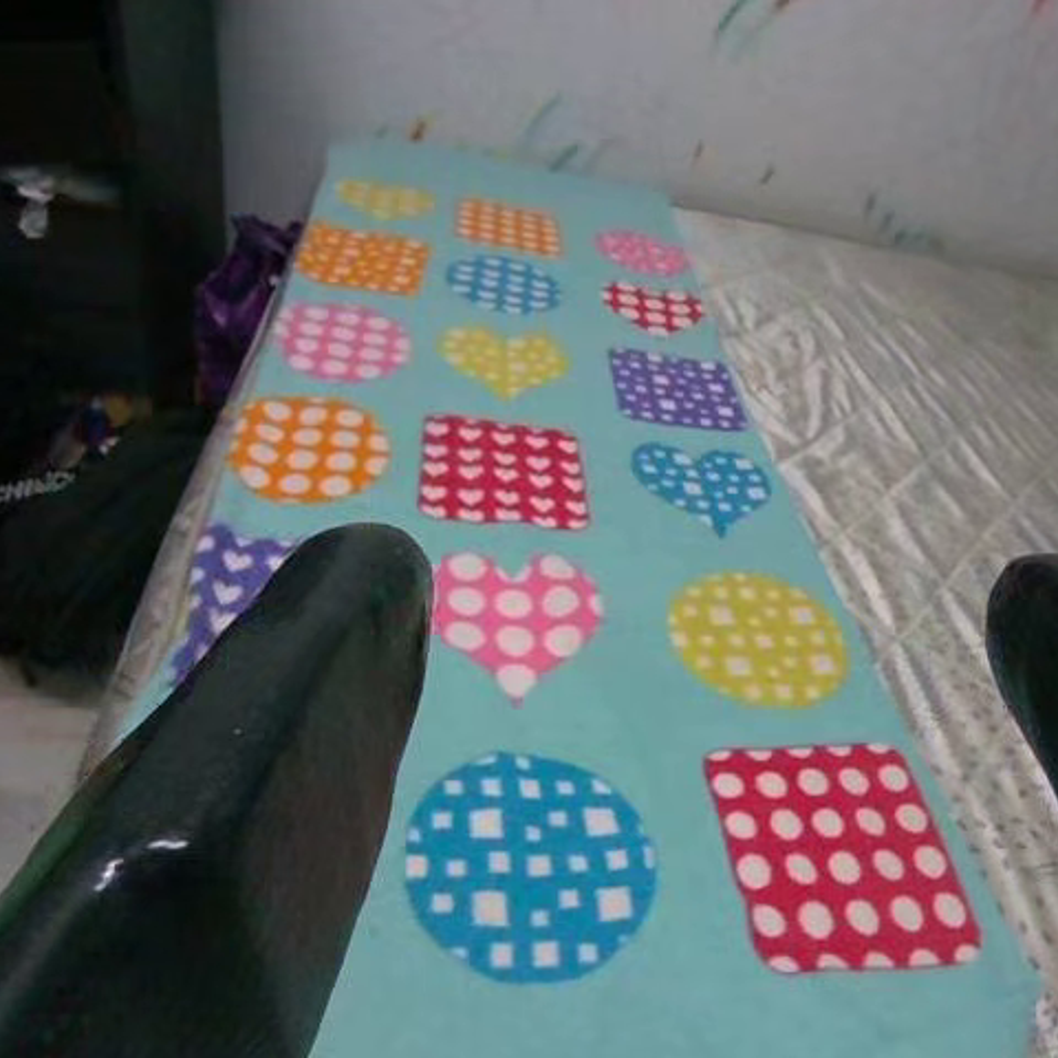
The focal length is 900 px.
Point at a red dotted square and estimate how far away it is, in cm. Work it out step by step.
Position in the image: (840, 865)
Edge pixels: (812, 747), (875, 967)
Size in the image = √((875 − 812)² + (967 − 747)²) = 229 px
True size ≈ 14.0 cm
Depth = focal length × true size / size in the image = 900 × 14.0 / 229 = 55.0 cm
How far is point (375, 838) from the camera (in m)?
0.09
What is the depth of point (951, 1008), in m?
0.46
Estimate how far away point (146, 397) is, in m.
1.11
